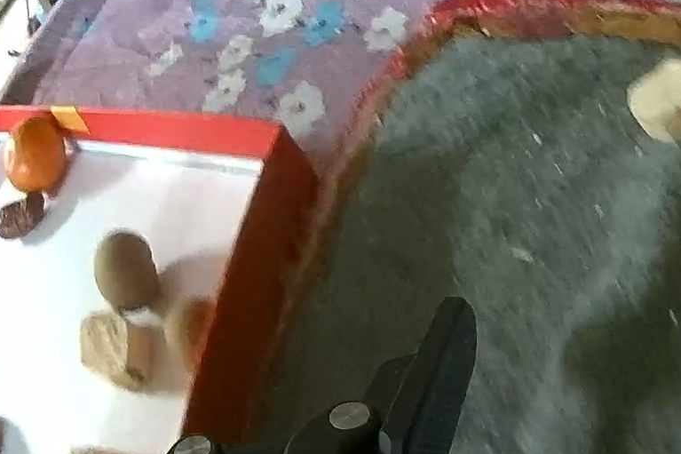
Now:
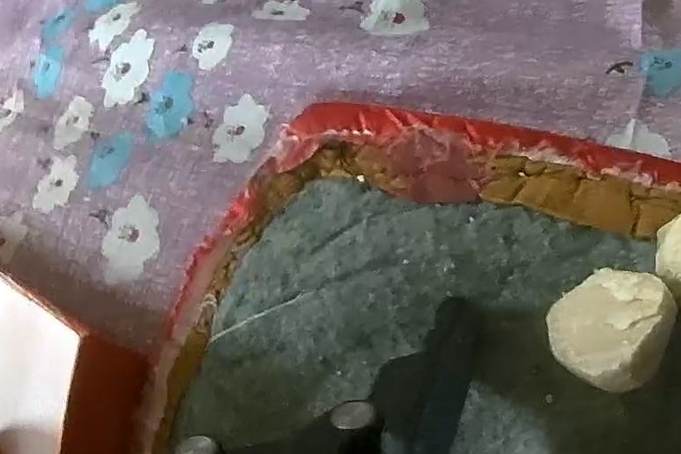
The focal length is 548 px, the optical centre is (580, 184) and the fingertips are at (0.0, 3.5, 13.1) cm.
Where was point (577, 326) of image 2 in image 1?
[648, 92]
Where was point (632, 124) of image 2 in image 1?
out of view
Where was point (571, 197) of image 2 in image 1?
[636, 26]
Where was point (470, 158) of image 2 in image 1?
[562, 12]
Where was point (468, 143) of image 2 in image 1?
[559, 4]
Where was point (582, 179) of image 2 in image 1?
[643, 17]
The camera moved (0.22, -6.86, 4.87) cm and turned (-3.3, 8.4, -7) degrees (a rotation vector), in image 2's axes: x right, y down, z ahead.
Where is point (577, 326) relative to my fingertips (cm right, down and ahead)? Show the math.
Same point in image 1: (648, 92)
Lens distortion: small
Corrected for the turn = (648, 92) rotated by (3.3, -8.4, 7) degrees = (580, 64)
Disparity in y = 64 - 326 = -262 px
Pixels from centre = 64 - 184 = -120 px
Depth = (focal length * move down - pixels from centre * move ahead) / disparity = (548 * (-6.86) - (-120) * 4.87) / (-262) = (-3759.28 - (-584.4)) / (-262) = -3174.88 / (-262) = 12.1 cm
Right of the camera = (x - centre x) * depth / focal length = (577 - 580) * 12.1 / 548 = -0.1 cm
Down from the camera = (y - centre y) * depth / focal length = (326 - 184) * 12.1 / 548 = 3.1 cm
From the fingertips = (right, down, depth) - fingertips = (-0.1, 3.1, 12.1) - (0.0, 3.5, 13.1) = (-0.1, -0.4, -1.0) cm
Is that point where the fingertips would close? yes
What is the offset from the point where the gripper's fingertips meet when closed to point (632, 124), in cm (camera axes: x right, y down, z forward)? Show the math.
Same point in image 1: out of view, so can't triangulate
Depth ~ 15.2 cm
Right of the camera = (x - centre x) * depth / focal length = (632 - 580) * 15.2 / 548 = 1.4 cm
Down from the camera = (y - centre y) * depth / focal length = (124 - 184) * 15.2 / 548 = -1.7 cm
From the fingertips = (right, down, depth) - fingertips = (1.4, -1.7, 15.2) - (0.0, 3.5, 13.1) = (1.4, -5.2, 2.1) cm
Is that point where the fingertips would close? no
